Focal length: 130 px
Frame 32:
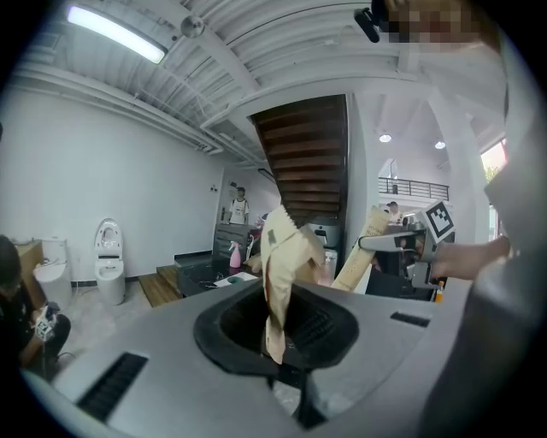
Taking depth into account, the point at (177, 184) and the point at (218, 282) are 2.22 m apart.
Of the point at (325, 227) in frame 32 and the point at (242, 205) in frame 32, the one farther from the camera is the point at (242, 205) in frame 32.
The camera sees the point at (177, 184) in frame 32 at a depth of 2.05 m.
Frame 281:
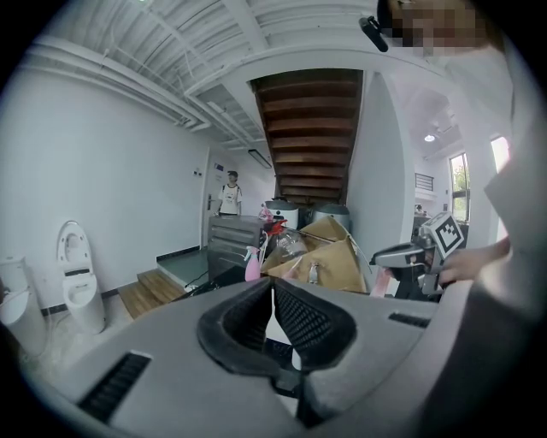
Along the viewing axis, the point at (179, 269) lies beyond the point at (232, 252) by 0.59 m.
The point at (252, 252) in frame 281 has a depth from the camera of 0.68 m.
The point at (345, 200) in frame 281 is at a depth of 2.54 m.
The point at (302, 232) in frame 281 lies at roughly 1.12 m from the camera.
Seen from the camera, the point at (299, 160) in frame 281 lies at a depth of 2.06 m.
